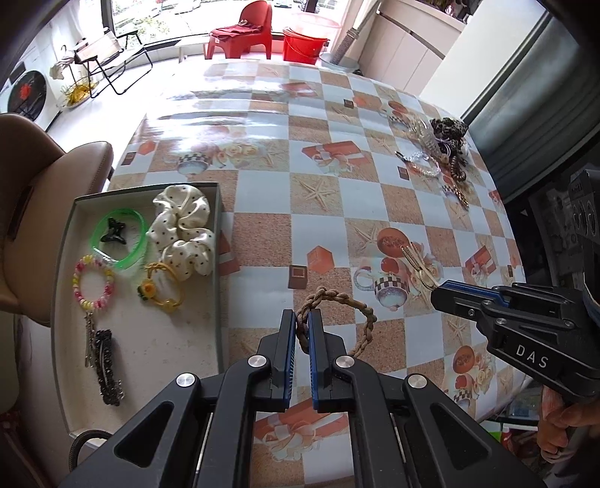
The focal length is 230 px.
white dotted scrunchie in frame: Y
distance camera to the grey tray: 19 cm
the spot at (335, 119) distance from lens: 35 cm
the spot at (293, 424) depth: 19 cm
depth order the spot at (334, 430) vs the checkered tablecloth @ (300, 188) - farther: the checkered tablecloth @ (300, 188)
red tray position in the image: no red tray in this image
